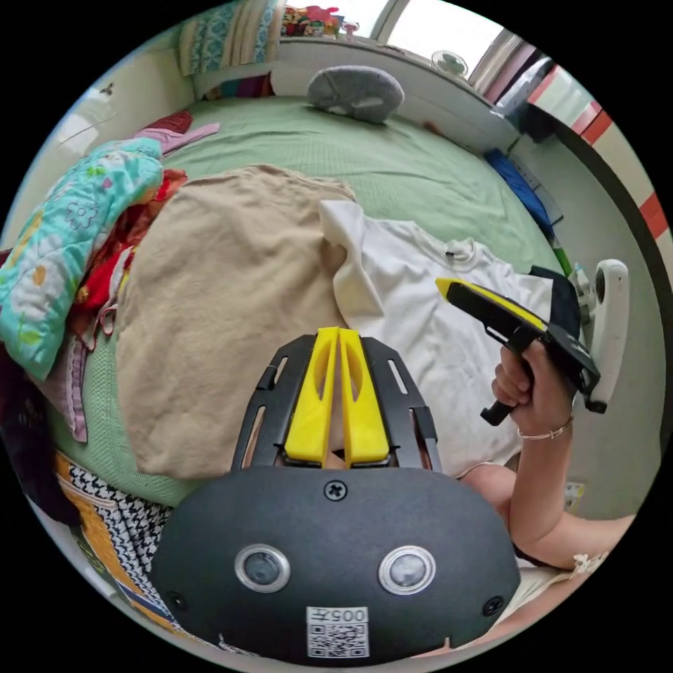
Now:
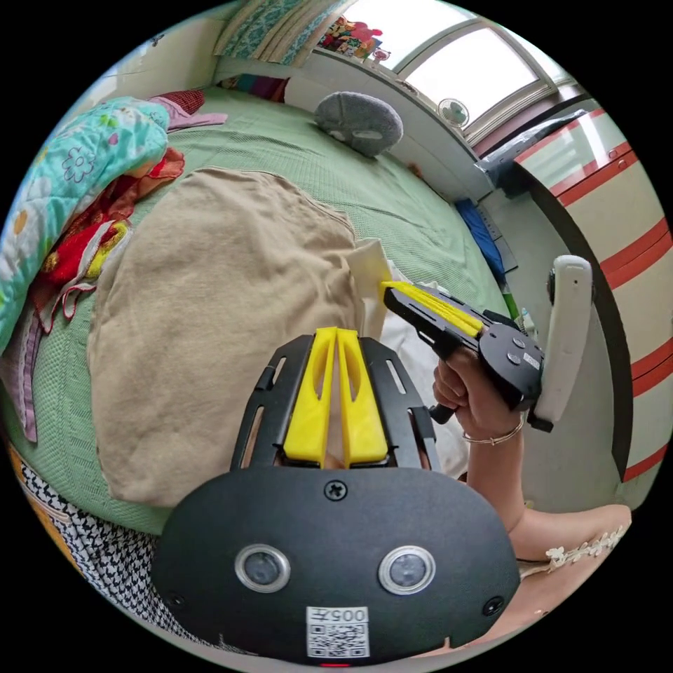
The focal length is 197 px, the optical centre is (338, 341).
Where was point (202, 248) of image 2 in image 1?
[192, 251]
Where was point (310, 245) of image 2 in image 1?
[305, 221]
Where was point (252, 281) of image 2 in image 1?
[243, 269]
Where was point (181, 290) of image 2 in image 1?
[179, 292]
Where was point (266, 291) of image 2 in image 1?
[257, 276]
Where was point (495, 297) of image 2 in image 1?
[544, 252]
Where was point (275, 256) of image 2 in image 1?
[263, 241]
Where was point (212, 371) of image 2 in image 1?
[210, 357]
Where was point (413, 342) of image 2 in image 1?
[448, 308]
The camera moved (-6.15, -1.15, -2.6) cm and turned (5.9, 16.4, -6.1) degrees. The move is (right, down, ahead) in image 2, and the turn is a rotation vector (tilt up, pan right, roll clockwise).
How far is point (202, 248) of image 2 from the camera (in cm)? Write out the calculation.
Same point in image 1: (192, 251)
Lens distortion: too large to triangulate
Depth ≈ 15.7 cm
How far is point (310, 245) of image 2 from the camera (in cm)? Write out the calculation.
Same point in image 1: (305, 221)
Lens distortion: too large to triangulate
Depth ≈ 27.7 cm
